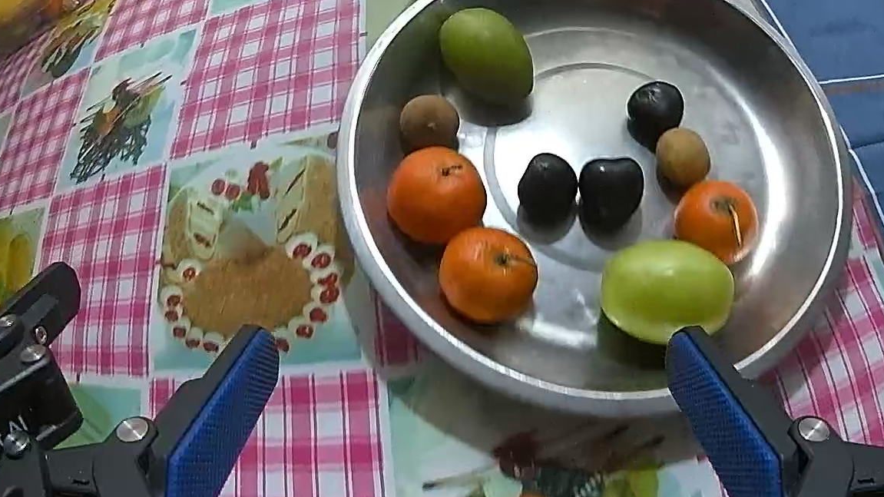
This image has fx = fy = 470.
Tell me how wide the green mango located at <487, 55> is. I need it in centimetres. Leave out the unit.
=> 4.1
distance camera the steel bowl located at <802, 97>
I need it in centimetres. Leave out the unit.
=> 19.1
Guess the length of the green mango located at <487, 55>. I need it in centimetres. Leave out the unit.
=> 5.8
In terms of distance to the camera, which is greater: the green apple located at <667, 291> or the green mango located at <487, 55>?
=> green mango
